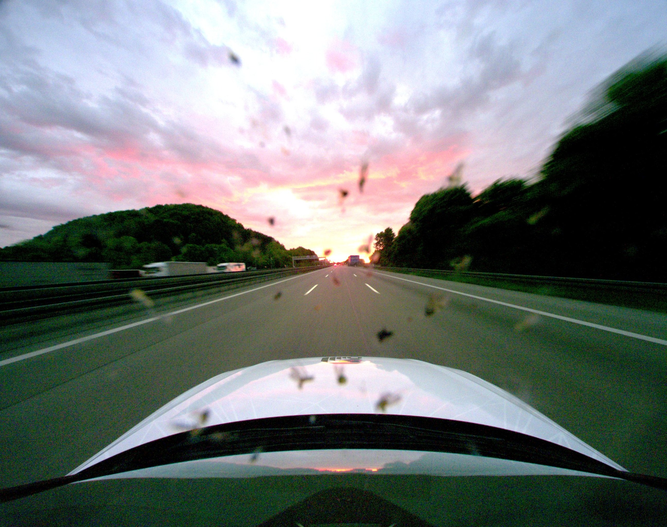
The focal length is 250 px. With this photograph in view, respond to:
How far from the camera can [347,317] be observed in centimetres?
738

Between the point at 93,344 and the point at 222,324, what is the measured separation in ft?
8.36

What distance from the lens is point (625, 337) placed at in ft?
15.9

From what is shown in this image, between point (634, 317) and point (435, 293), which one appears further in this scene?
point (435, 293)

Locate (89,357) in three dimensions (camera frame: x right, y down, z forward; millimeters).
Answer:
(-4506, 1710, 4527)

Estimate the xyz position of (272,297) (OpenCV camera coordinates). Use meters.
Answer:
(-3.30, 1.77, 12.64)

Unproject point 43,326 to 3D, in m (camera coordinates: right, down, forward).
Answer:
(-8.73, 1.88, 7.39)

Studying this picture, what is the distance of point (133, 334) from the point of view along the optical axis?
6058mm

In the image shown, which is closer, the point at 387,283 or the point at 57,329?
the point at 57,329

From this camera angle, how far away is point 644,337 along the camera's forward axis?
187 inches

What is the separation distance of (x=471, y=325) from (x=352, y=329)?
2.93 meters

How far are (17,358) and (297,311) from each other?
603cm

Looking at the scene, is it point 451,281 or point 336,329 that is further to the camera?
point 451,281

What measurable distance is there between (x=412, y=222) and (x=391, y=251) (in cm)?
2717

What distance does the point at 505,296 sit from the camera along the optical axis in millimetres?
10488

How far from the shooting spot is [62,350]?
197 inches

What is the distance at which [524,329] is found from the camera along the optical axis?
5.56m

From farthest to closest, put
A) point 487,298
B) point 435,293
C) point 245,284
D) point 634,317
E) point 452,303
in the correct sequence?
point 245,284, point 435,293, point 487,298, point 452,303, point 634,317

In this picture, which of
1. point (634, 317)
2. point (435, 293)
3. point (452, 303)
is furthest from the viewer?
point (435, 293)

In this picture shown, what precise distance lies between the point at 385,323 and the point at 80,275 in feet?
138

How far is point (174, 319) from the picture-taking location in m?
7.79

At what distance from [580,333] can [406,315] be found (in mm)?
3731

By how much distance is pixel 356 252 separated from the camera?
71.9 m
